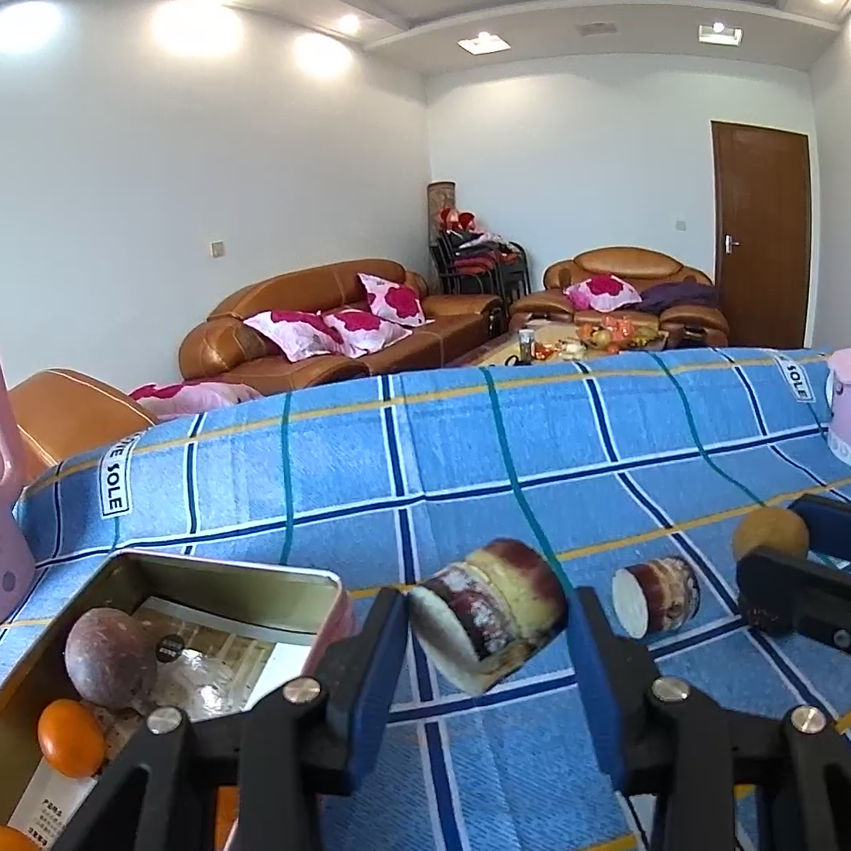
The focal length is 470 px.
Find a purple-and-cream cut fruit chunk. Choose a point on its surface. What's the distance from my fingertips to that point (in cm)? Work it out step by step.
Where the fingertips would meet: pixel (483, 603), depth ≈ 13.1 cm
Purple-and-cream cut fruit chunk: pixel (487, 622), depth ≈ 10.5 cm
Ahead = object depth - fingertip depth = 10.5 - 13.1 = -2.6 cm
Right of the fingertips ≈ 0.1 cm
Down from the fingertips ≈ -0.2 cm
Distance = √(ahead² + right² + down²) = √((-2.6)² + 0.1² + (-0.2)²) = 2.6 cm
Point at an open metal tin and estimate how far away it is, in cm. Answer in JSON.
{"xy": [135, 571], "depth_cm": 20.2}
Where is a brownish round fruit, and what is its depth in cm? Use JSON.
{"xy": [110, 657], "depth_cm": 14.3}
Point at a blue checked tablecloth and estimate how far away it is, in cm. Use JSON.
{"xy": [468, 447], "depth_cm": 33.4}
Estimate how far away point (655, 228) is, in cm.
345.3
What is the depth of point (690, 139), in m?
2.968
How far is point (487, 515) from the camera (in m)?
0.300
